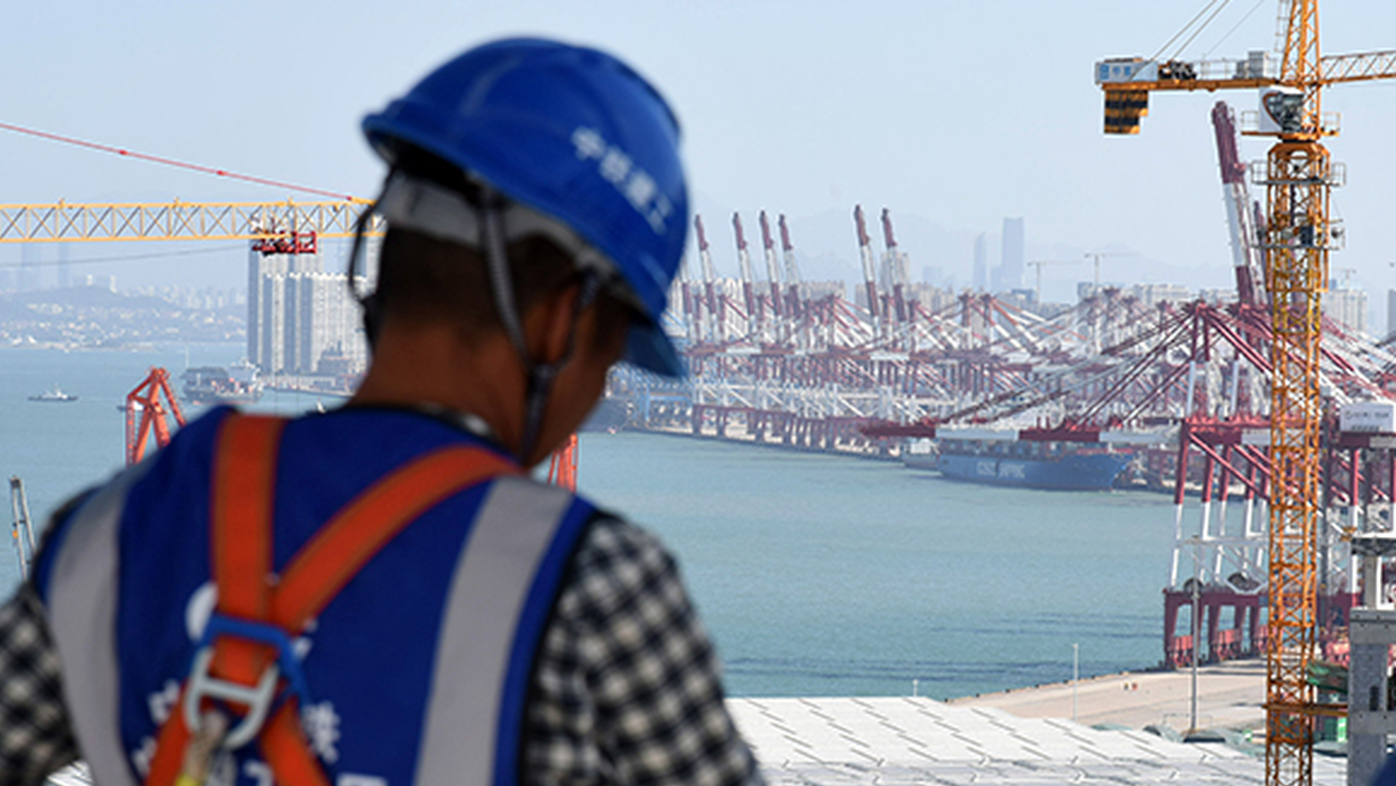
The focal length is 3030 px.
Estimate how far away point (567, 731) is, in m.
2.358
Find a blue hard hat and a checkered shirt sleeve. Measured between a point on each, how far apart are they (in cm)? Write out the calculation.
Blue hard hat: pixel (562, 157), depth ≈ 247.6 cm
Checkered shirt sleeve: pixel (671, 772), depth ≈ 238.0 cm
Offset in the image plane ≈ 50.6 cm
Depth offset = 247.6 − 238.0 = 9.6 cm
Straight-line distance = √(offset in the image plane² + depth offset²) = √(50.6² + 9.6²) = 51.5 cm
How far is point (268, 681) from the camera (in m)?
2.324
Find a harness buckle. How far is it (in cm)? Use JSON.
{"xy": [237, 690], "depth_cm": 232.3}
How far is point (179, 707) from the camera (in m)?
2.385
